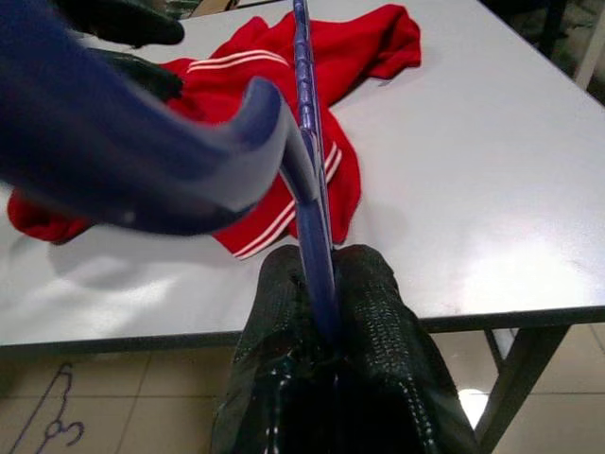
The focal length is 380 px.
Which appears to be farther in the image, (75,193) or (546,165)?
(546,165)

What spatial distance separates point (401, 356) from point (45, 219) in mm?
323

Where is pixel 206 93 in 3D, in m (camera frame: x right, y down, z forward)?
(-0.089, -0.121, 0.356)

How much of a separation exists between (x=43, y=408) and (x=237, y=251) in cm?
103.6

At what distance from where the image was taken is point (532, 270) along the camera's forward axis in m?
0.218

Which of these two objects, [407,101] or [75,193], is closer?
[75,193]

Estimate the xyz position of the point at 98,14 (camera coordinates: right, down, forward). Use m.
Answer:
(-0.125, -0.128, 0.235)

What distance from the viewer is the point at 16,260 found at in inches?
11.78

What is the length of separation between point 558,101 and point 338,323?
0.359 meters

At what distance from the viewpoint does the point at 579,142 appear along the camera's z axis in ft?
0.938

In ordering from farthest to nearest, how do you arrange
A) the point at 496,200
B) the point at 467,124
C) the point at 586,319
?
the point at 467,124 → the point at 496,200 → the point at 586,319

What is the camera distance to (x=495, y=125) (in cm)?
31.9

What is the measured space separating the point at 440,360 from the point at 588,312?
0.614 feet

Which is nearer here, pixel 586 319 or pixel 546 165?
pixel 586 319

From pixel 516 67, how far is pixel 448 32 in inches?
4.62

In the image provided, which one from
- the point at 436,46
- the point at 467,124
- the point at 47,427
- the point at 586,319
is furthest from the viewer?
the point at 47,427

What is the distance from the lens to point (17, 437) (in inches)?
36.62

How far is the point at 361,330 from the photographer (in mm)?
63

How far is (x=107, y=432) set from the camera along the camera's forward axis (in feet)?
2.903

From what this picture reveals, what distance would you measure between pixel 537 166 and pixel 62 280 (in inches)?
13.80

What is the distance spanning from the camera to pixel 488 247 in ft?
0.767

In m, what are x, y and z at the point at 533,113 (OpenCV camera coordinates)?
(0.194, -0.093, 0.322)

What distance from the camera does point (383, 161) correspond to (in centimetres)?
30.8
